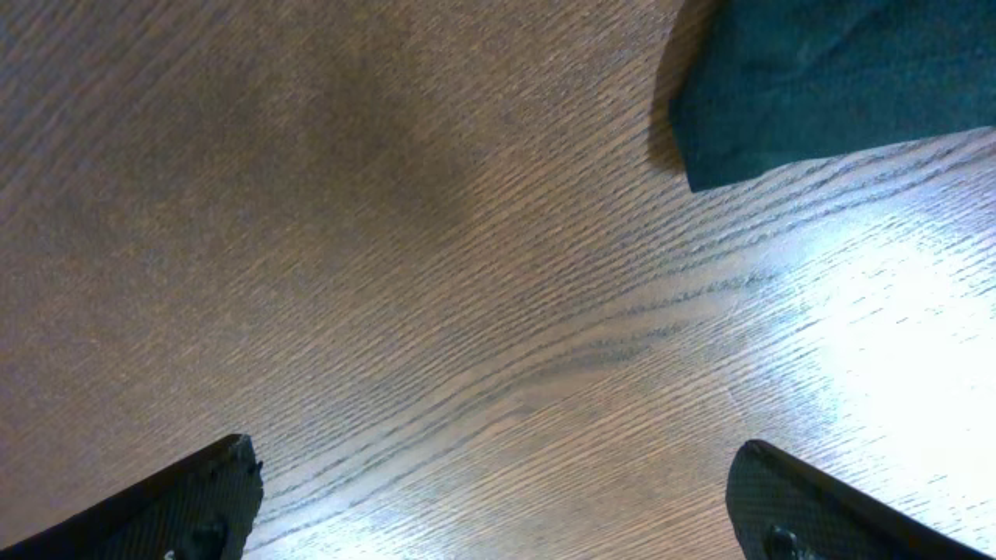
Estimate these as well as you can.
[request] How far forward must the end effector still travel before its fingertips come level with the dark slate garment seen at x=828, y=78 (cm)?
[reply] 8.1 centimetres
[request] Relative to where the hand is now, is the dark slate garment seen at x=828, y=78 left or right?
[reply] right
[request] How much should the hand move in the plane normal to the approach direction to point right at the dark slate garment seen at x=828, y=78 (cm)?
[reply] 9.4 centimetres to the right, 6.4 centimetres up
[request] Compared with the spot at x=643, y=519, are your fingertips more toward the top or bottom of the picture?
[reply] top
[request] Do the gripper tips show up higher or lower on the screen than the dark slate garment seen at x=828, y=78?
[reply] lower
